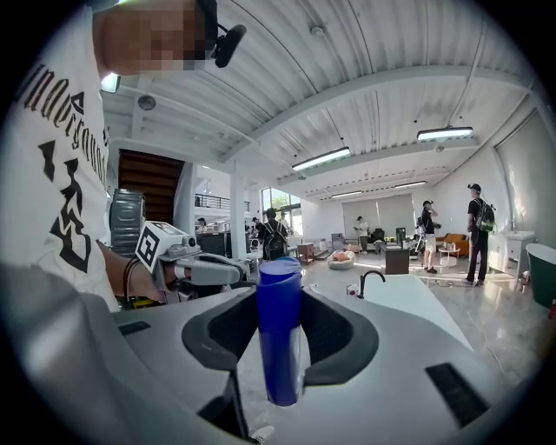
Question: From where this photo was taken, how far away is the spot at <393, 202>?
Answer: It's about 483.3 cm away.

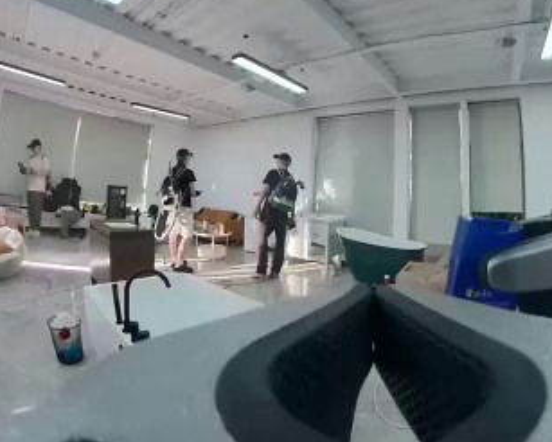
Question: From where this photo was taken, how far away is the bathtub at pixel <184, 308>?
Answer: It's about 178.5 cm away.

